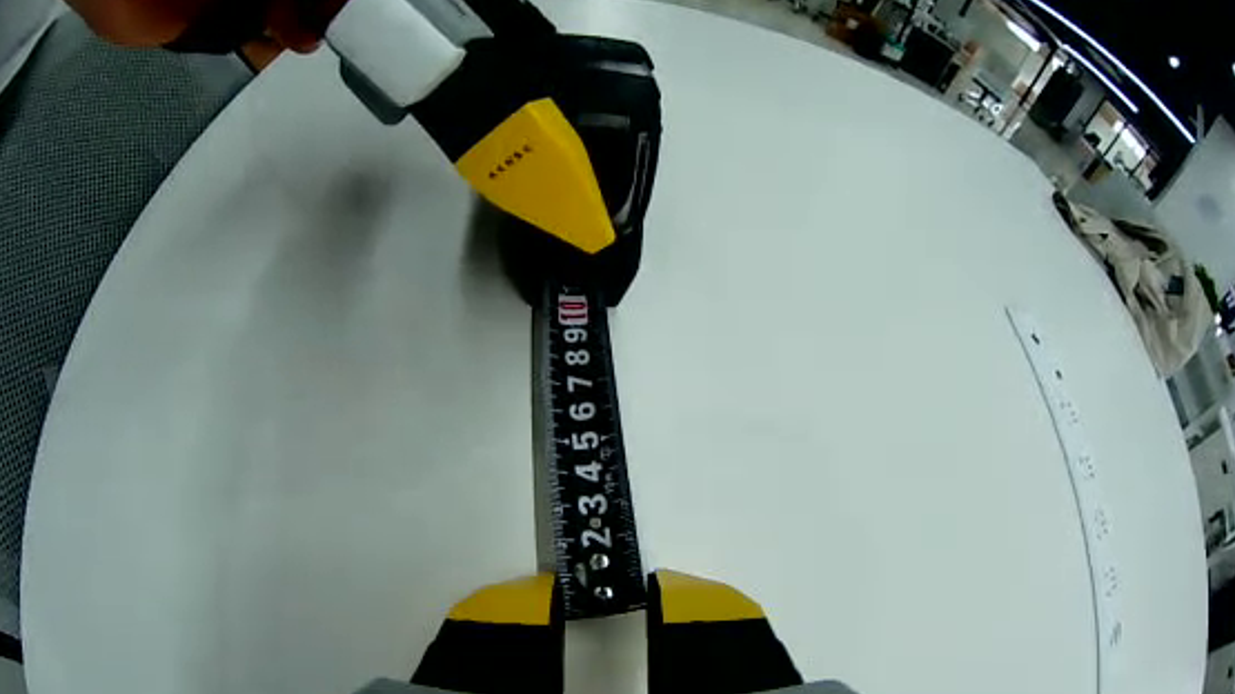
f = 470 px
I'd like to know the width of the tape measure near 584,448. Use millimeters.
About 23 mm
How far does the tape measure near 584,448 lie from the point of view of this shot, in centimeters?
About 13 cm
